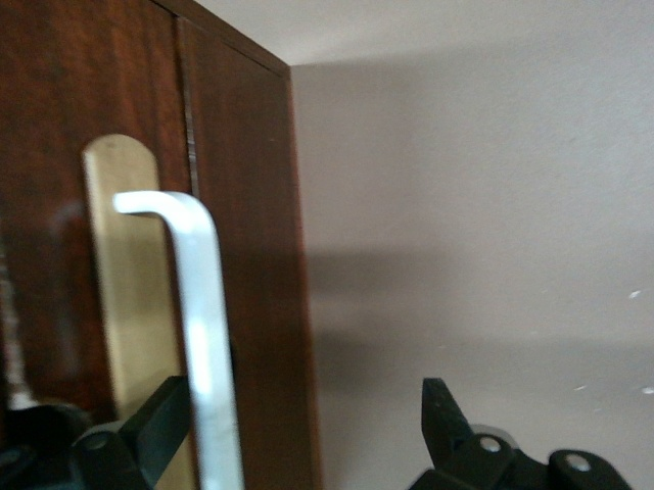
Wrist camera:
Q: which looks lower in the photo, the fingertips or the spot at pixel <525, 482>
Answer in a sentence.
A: The spot at pixel <525, 482> is lower in the photo.
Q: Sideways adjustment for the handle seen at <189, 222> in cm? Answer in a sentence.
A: The lateral offset of the handle seen at <189, 222> from the gripper fingertips is 3.7 cm to the left.
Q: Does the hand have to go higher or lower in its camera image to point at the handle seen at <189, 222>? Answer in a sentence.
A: To point straight at the handle seen at <189, 222>, the robot's hand shifts in its camera picture up.
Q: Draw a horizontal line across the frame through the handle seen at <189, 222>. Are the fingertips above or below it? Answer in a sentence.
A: In the frame, the fingertips are below the handle seen at <189, 222>.
